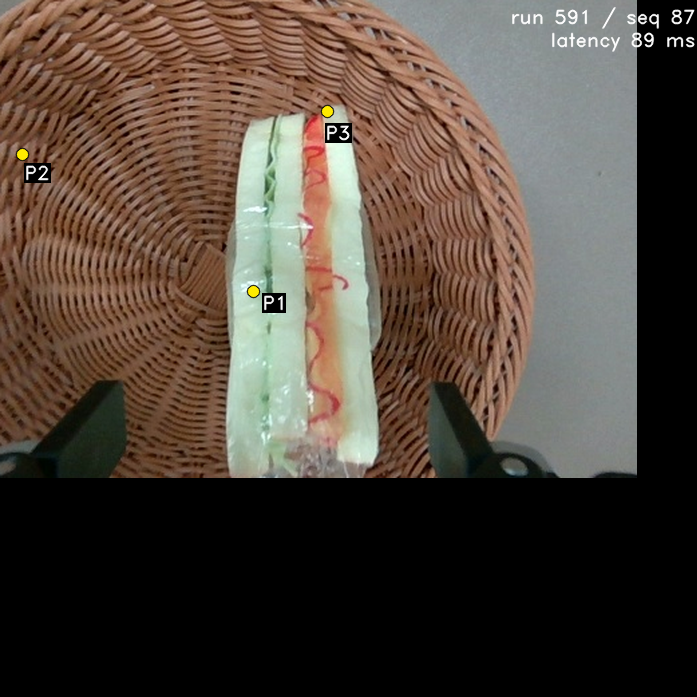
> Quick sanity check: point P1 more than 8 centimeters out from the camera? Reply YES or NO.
YES
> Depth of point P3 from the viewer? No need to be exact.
23 centimeters
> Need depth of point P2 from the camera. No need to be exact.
26 centimeters
